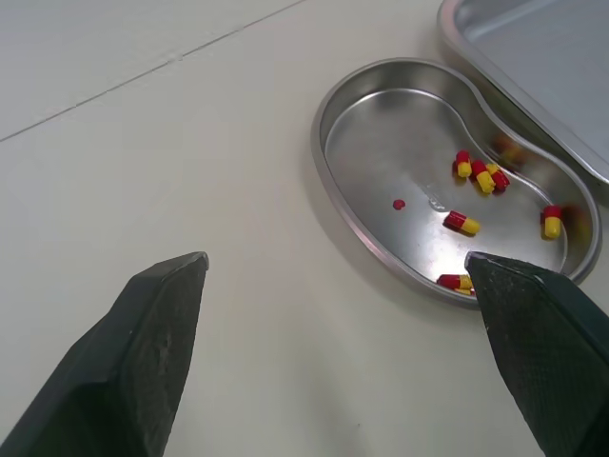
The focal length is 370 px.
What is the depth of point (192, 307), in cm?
8.9
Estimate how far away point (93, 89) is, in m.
0.310
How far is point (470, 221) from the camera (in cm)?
21.3
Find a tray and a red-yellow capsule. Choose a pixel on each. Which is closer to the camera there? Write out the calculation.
Tray: at (392, 126), depth ≈ 25.5 cm
Red-yellow capsule: at (455, 219), depth ≈ 21.5 cm
Comparison: 21.5 < 25.5
Closer: red-yellow capsule
